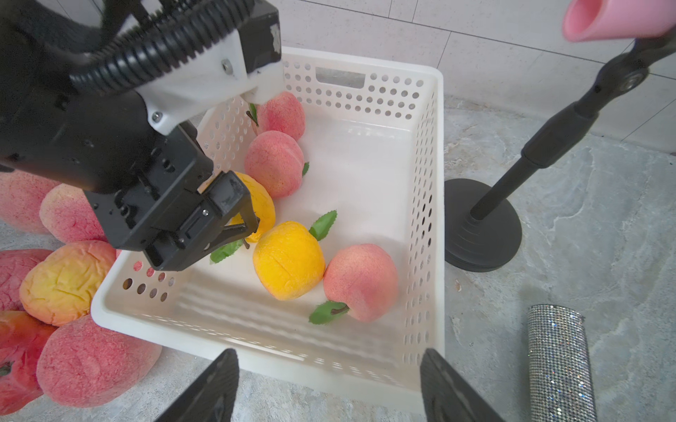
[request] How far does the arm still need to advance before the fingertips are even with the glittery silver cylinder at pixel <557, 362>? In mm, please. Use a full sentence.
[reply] The approach-axis offset between the TCP and the glittery silver cylinder at pixel <557, 362> is 70 millimetres.
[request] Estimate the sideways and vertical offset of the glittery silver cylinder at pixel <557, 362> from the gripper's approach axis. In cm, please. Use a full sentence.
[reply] In gripper coordinates, pointing the fingers straight at the glittery silver cylinder at pixel <557, 362> calls for a shift of 19 centimetres to the right and 10 centimetres down.
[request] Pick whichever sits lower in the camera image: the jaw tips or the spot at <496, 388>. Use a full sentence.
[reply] The spot at <496, 388> is lower in the camera image.
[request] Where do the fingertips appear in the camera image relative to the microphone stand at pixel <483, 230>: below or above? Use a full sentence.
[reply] The fingertips appear below the microphone stand at pixel <483, 230> in the camera image.
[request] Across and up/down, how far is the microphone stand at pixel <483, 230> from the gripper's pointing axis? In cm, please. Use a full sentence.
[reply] The sideways and vertical offset from the gripper's axis to the microphone stand at pixel <483, 230> is 18 centimetres to the right and 4 centimetres down.
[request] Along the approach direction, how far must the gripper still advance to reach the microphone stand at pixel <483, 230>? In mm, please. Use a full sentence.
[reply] The along-axis distance from the fingertips to the microphone stand at pixel <483, 230> works out to 179 millimetres.
